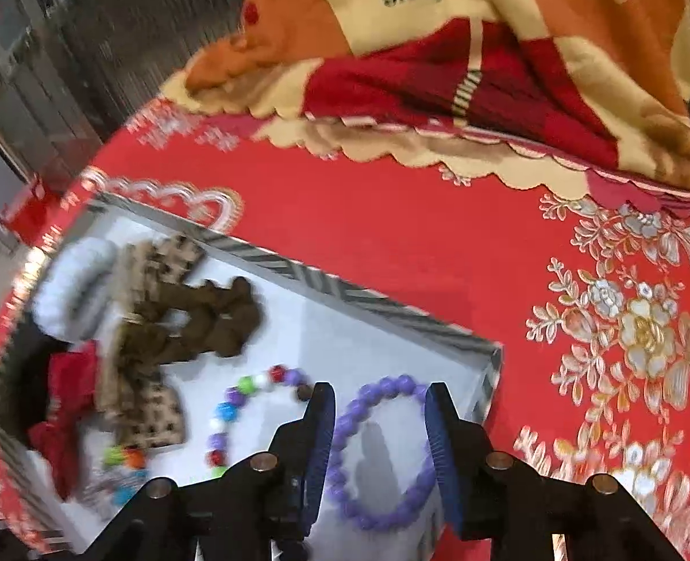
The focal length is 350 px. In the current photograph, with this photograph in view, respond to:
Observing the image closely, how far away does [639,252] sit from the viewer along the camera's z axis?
0.604 ft

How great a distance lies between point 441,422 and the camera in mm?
95

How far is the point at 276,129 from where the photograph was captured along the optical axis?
11.44 inches

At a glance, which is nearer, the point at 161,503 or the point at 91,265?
the point at 161,503

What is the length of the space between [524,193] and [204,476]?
0.268 m

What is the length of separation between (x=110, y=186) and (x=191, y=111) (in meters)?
0.125

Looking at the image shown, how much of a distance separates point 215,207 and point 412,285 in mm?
162

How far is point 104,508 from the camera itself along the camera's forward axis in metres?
0.150

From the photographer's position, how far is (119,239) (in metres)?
0.256

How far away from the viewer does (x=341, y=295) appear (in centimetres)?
17.1

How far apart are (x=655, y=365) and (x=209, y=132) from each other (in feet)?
1.360

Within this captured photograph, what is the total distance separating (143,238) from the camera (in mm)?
247

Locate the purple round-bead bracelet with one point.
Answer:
(382, 449)

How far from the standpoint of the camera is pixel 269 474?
2.84 inches

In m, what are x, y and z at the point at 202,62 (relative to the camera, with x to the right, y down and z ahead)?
(-0.183, -0.275, 0.358)

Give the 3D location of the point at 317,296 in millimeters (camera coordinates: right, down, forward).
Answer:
(-14, 9, 186)

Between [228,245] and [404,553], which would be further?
[228,245]

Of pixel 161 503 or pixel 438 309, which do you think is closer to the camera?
pixel 161 503
